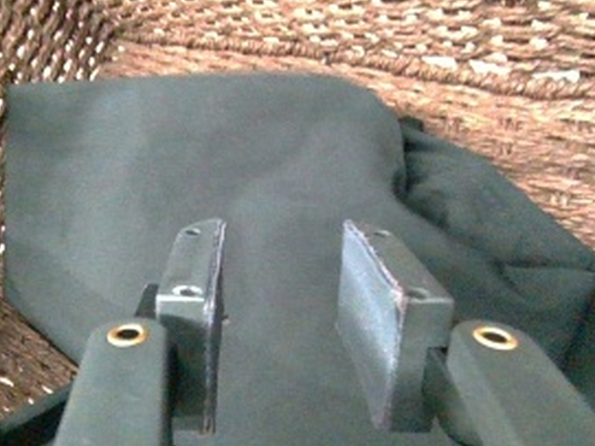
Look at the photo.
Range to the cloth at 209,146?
The cloth at 209,146 has a depth from the camera of 0.209m.
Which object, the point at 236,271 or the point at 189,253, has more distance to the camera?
Of the pair the point at 236,271 and the point at 189,253, the one farther out is the point at 236,271.
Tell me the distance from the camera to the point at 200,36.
The image puts the point at 200,36 at a depth of 0.317m.
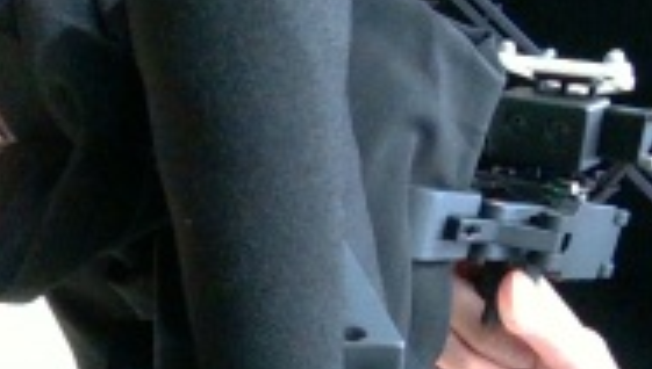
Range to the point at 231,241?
The point at 231,241 has a depth from the camera of 0.066m.
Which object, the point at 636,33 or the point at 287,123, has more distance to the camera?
Of the pair the point at 636,33 and the point at 287,123, the one farther out is the point at 636,33.
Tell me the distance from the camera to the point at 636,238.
The image puts the point at 636,238 at a depth of 1.280m.
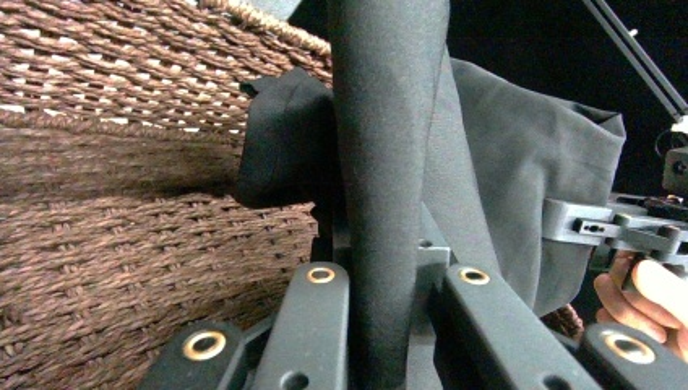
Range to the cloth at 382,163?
The cloth at 382,163 has a depth from the camera of 0.063m.
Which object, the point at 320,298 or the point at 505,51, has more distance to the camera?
Of the pair the point at 320,298 and the point at 505,51, the one farther out is the point at 505,51.
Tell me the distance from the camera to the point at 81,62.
The image puts the point at 81,62 at a depth of 0.172m.
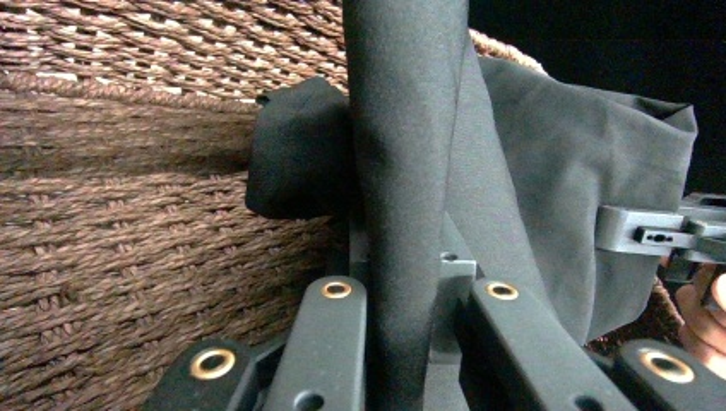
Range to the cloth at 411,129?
The cloth at 411,129 has a depth from the camera of 0.064m.
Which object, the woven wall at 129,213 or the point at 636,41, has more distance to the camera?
Of the pair the woven wall at 129,213 and the point at 636,41, the one farther out is the point at 636,41.
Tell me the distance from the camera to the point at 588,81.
The image puts the point at 588,81 at a depth of 1.147m.
